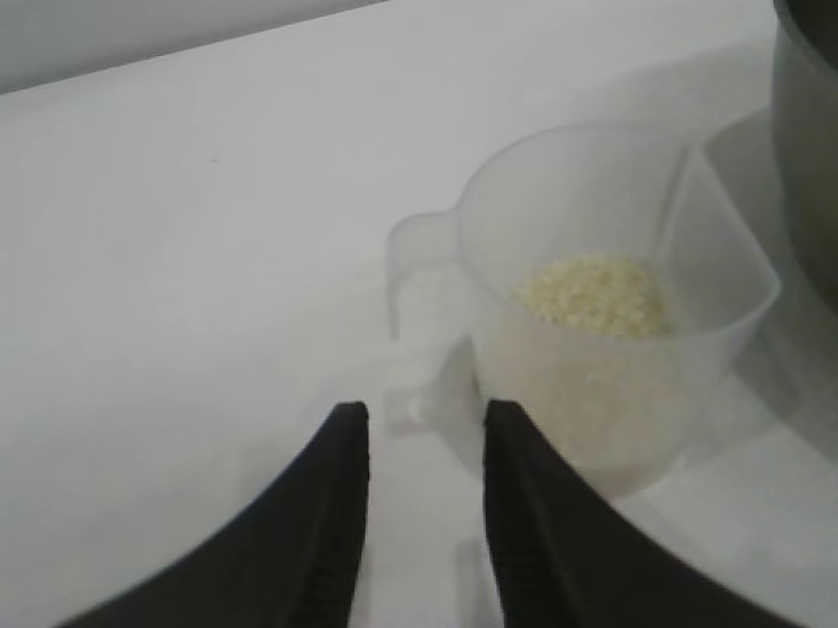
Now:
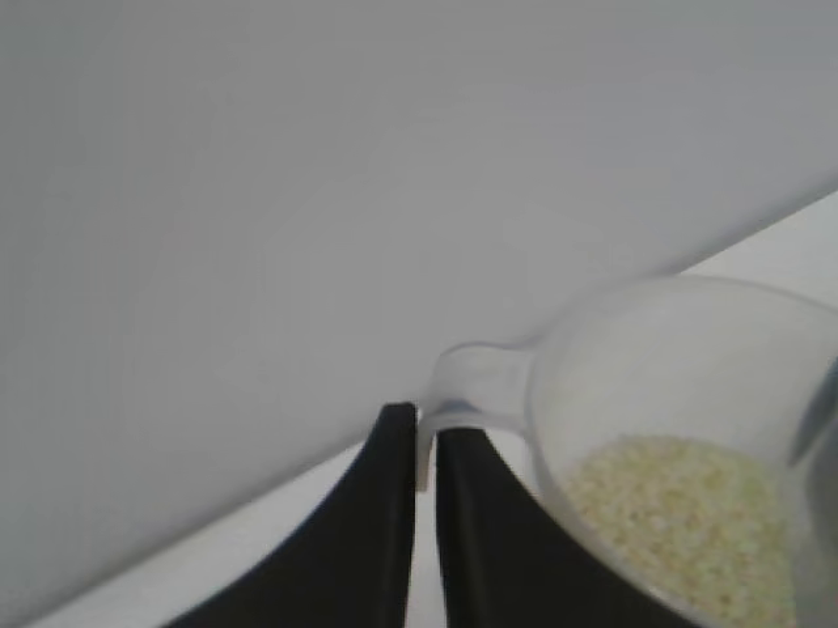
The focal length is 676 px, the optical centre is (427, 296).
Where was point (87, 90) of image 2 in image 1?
out of view
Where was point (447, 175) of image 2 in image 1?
out of view
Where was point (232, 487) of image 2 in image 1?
[164, 37]
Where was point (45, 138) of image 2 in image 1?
out of view
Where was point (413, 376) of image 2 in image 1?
out of view
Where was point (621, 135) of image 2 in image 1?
out of view
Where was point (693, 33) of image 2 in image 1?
out of view
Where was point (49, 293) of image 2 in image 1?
out of view
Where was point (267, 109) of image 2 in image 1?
out of view
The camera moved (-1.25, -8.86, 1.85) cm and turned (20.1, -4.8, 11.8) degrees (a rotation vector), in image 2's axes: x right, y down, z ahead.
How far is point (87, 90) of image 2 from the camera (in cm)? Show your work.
Same point in image 1: out of view, so can't triangulate
Depth ≈ 29.6 cm
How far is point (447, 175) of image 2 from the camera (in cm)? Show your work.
Same point in image 1: out of view, so can't triangulate
Depth ≈ 39.3 cm
